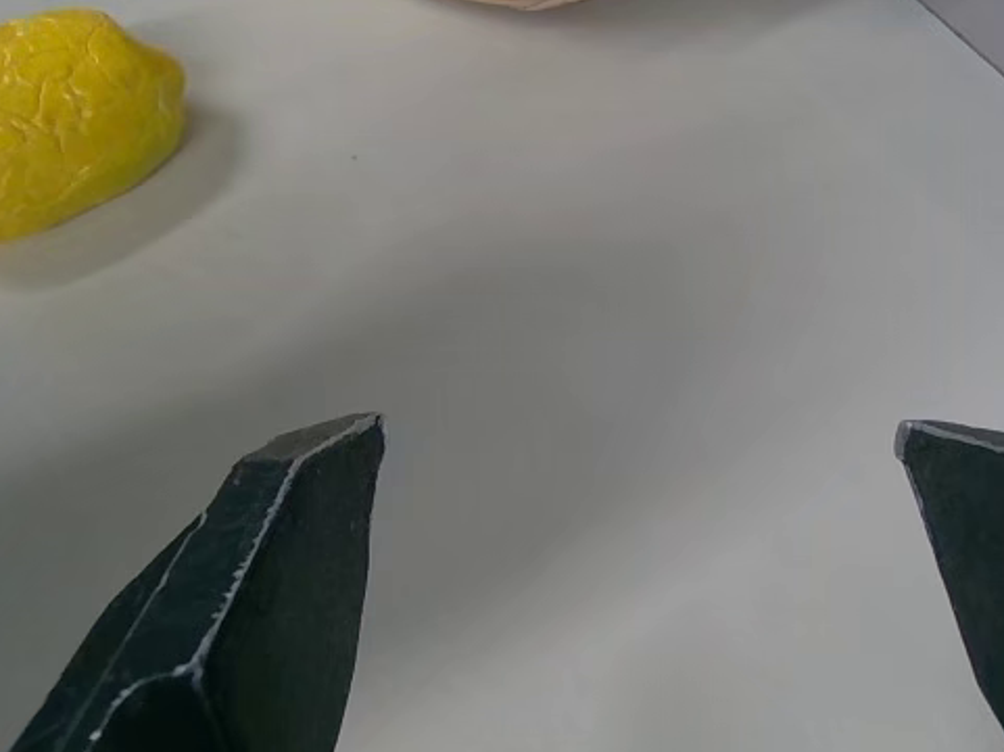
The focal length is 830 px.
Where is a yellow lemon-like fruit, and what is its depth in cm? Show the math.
Location: (53, 111)
Endpoints: (54, 13), (54, 222)
Size in the image = 222 − 13 = 209 px
True size ≈ 5.0 cm
Distance from the camera = focal length × true size / size in the image = 830 × 5.0 / 209 = 19.9 cm
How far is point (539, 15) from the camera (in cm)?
26.3
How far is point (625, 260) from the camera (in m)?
0.232
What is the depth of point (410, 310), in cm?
21.8
